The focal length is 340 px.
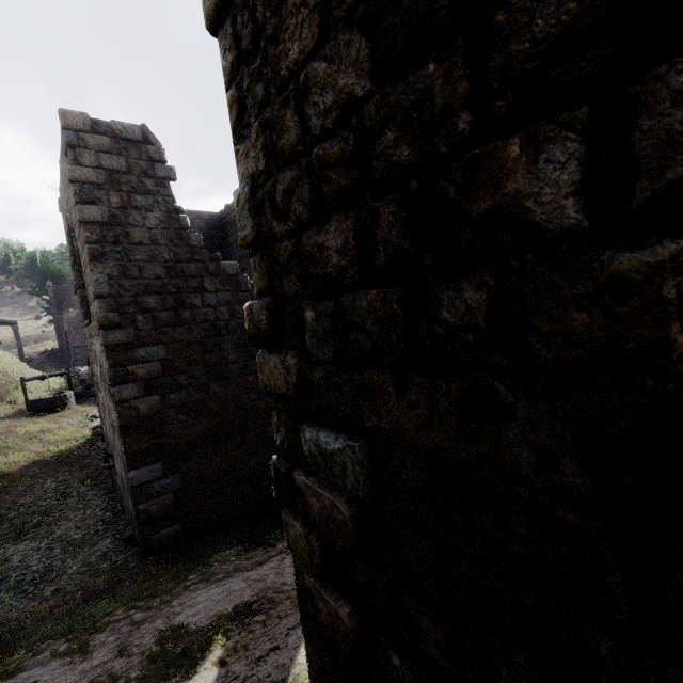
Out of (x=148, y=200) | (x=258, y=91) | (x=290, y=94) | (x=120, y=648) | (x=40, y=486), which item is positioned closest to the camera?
(x=290, y=94)

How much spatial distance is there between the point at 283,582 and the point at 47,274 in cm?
6473

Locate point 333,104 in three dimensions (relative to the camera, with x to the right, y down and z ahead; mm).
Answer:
(-40, -1198, 1723)

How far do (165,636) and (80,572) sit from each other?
10.8 ft

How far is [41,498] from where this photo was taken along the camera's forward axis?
1136 cm

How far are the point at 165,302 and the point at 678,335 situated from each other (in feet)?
31.4

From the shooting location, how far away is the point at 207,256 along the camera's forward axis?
9.42 metres

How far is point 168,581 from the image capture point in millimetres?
7262

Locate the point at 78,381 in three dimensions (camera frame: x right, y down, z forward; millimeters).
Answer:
(-18644, 2836, 24203)

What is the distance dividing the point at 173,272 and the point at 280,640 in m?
8.18

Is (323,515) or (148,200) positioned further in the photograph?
(148,200)

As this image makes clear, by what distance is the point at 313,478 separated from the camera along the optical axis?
239 cm

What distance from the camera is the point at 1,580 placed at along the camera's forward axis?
760cm

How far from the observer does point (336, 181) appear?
1.79 metres

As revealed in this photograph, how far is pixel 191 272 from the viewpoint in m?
9.15

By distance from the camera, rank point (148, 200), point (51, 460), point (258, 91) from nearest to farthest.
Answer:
point (258, 91) < point (148, 200) < point (51, 460)

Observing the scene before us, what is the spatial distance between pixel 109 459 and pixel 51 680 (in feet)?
25.8

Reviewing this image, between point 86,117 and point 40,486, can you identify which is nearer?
point 86,117

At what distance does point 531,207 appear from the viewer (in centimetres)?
109

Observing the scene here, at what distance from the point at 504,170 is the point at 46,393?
2819cm

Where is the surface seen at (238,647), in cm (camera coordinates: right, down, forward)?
(-169, 501, 560)

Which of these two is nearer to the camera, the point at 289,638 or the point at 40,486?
the point at 289,638

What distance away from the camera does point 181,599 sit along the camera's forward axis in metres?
6.68
